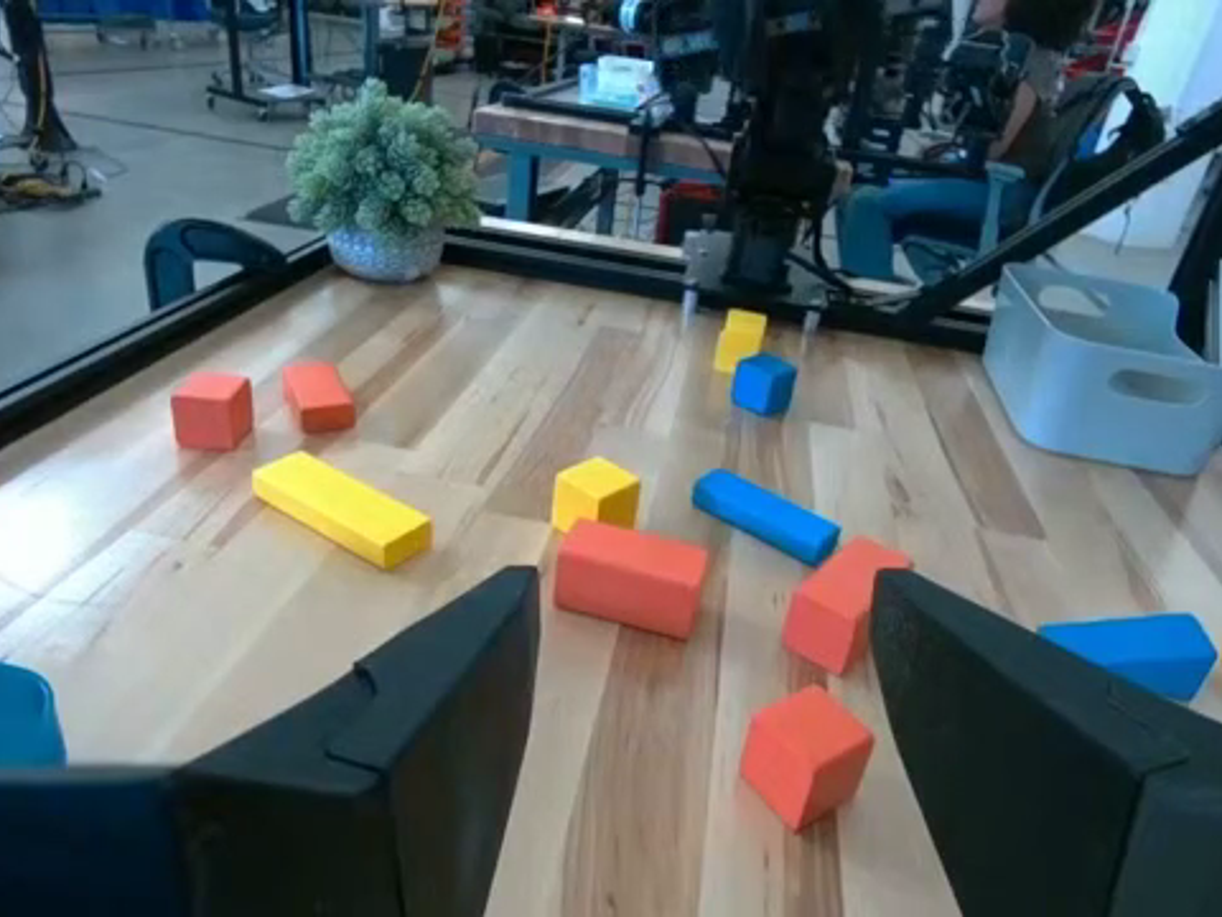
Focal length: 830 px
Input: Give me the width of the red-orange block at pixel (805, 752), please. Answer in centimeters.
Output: ~4.1 centimeters
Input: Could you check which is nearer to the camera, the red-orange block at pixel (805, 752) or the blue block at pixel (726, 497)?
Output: the red-orange block
